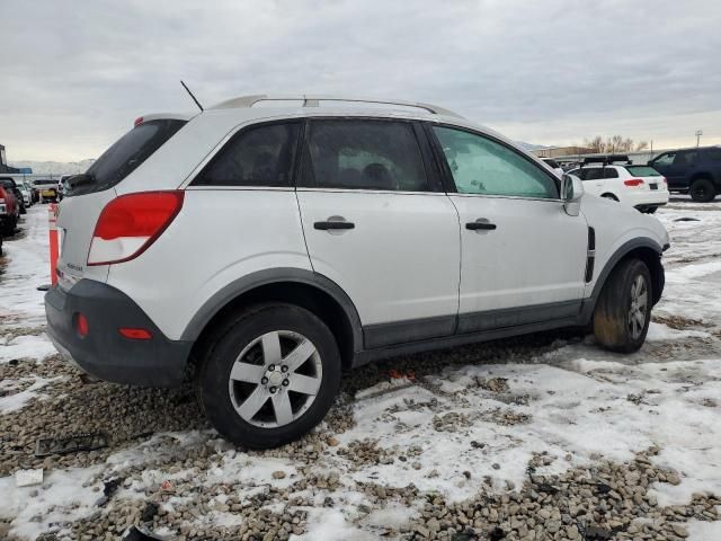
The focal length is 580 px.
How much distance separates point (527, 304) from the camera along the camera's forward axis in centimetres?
386

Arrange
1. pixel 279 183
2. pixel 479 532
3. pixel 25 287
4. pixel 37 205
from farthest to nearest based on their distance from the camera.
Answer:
pixel 37 205
pixel 25 287
pixel 279 183
pixel 479 532

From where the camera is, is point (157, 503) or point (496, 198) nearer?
point (157, 503)

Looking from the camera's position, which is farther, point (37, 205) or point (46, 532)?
point (37, 205)

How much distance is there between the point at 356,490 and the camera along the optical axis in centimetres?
261

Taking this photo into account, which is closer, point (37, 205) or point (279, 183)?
point (279, 183)

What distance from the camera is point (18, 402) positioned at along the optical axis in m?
3.67

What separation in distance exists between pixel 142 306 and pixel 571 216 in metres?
2.88

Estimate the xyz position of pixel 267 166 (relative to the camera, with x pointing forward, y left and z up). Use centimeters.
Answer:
(299, 48, 54)

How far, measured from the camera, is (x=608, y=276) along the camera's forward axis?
4.40 m

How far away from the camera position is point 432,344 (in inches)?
138

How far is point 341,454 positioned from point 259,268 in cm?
104

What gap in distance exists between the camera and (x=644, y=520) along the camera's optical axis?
2383 millimetres

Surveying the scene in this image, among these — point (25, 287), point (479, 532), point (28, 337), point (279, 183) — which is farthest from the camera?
point (25, 287)

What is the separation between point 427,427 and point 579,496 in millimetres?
902

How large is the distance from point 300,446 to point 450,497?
0.87 meters

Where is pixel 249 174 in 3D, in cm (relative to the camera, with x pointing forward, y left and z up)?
(293, 56, 49)

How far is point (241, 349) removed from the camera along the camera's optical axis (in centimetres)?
282

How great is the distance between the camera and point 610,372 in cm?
405

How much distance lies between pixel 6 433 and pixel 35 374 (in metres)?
1.02

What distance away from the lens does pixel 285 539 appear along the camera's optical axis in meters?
2.29

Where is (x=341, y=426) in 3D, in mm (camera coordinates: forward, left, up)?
(3256, 105, -882)

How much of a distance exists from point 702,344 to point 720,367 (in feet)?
2.12
